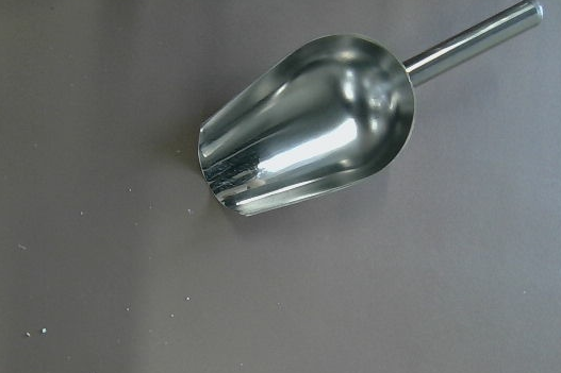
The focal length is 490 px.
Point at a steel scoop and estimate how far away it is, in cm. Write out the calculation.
Pixel: (310, 126)
Endpoints: (333, 35), (405, 142)
Span in pixels = √((405 − 333)² + (142 − 35)²) = 129 px
Physical span ≈ 8.4 cm
Depth = focal length × physical span / span in pixels = 490 × 8.4 / 129 = 31.9 cm
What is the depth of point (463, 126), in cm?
36.6
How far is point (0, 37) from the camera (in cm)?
34.2
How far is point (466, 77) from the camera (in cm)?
36.6
